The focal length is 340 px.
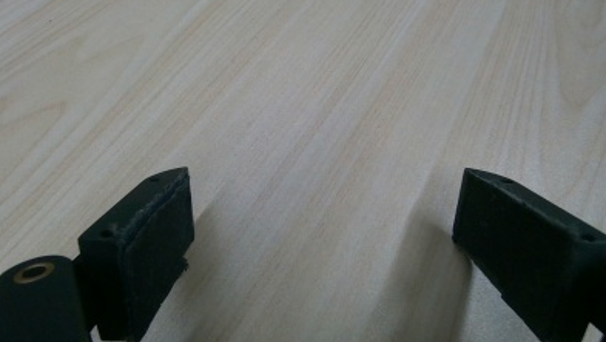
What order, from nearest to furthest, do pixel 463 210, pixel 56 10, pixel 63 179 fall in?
pixel 463 210
pixel 63 179
pixel 56 10

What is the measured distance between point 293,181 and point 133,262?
0.197 feet

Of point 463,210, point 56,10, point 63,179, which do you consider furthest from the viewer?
point 56,10

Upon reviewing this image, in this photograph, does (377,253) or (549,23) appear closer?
(377,253)

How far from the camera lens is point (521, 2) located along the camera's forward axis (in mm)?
157

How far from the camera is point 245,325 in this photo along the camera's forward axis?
0.304 ft

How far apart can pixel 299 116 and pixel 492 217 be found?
0.072 meters

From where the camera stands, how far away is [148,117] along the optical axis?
12.2 cm

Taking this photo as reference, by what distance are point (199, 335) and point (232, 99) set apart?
81 millimetres

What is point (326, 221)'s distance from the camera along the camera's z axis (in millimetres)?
107

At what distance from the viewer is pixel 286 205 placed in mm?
109

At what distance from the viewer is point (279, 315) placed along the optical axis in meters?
0.094

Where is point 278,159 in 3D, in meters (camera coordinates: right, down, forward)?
(-0.009, -0.004, 0.116)

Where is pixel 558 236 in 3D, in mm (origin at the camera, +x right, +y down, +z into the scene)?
(48, 12, 64)

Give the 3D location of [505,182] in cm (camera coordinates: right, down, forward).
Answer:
(4.9, 0.3, 8.2)

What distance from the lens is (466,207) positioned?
3.45 inches

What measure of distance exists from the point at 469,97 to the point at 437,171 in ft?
0.122

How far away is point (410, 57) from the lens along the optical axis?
140 millimetres

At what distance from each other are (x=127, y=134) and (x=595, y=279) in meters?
0.134

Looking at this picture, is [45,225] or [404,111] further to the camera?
[404,111]

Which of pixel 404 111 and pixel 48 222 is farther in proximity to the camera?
pixel 404 111

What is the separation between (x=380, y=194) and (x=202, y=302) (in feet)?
0.210

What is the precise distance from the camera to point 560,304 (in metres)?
0.065
